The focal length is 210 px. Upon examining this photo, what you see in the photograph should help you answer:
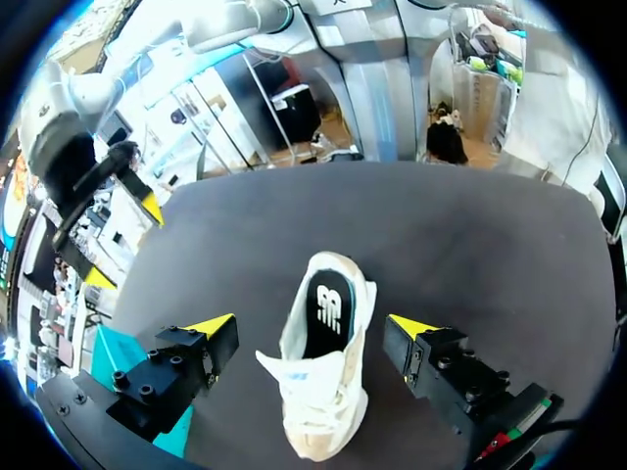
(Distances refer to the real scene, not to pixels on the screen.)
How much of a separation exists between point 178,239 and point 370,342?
0.618 meters

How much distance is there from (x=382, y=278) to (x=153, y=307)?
0.609 m

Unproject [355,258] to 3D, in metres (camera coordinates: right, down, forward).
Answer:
(0.073, 0.031, 0.345)

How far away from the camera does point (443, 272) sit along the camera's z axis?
0.276 m

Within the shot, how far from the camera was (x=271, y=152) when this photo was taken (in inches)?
80.72

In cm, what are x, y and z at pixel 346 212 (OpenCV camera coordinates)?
(6.8, -5.3, 40.3)

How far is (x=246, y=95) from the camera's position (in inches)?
58.47

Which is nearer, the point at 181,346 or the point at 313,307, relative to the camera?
the point at 181,346

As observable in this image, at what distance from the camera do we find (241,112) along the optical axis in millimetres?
1563

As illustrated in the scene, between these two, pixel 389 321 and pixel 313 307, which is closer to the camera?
pixel 389 321

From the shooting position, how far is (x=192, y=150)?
320.5cm

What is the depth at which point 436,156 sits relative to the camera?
1.376 m

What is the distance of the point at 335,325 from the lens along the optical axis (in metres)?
0.234

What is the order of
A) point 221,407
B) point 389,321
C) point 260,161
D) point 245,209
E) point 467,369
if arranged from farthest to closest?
point 260,161 → point 245,209 → point 221,407 → point 389,321 → point 467,369

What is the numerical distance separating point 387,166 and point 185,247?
23.19 inches

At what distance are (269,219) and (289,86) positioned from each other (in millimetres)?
2052

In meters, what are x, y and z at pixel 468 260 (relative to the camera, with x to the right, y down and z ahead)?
(0.256, 0.034, 0.267)

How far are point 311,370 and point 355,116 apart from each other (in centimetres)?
81.4

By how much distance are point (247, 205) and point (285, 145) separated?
1851 mm

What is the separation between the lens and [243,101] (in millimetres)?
1509

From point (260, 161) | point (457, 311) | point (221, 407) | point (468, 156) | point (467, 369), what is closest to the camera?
point (467, 369)

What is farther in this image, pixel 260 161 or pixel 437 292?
pixel 260 161

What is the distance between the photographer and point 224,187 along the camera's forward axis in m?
0.626
